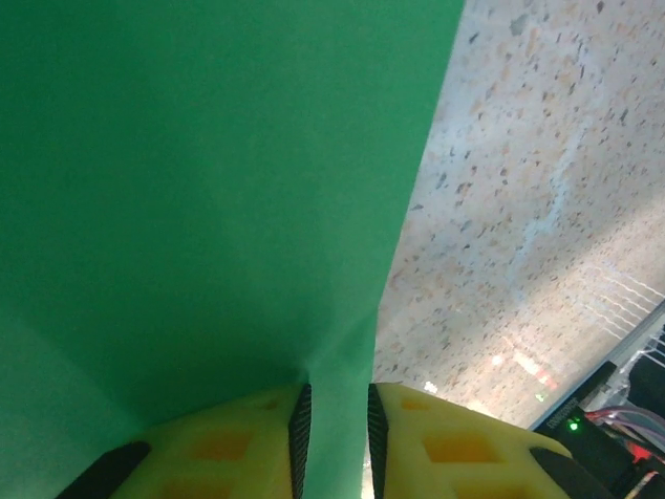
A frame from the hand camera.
(1) If I'm looking through this camera, how far away is the spot at [137, 388], in centimetres?
Solution: 6.2
(2) Tell me the distance from the camera to the spot at [613, 122]. In centimetres, please.
Solution: 11.9
(3) In the actual world, the spot at [602, 342] is how far from the spot at [137, 388], in centimetres?
Solution: 38.9
(4) how much further is the spot at [602, 342] than the spot at [286, 406] from the cam
In centimetres, please.
Solution: 27.1
(5) Would the spot at [664, 246] be more than 13 centimeters from the camera in this shot? True or false?
Solution: True
(6) distance from camera to the spot at [360, 327], in centimetres?
Solution: 9.2
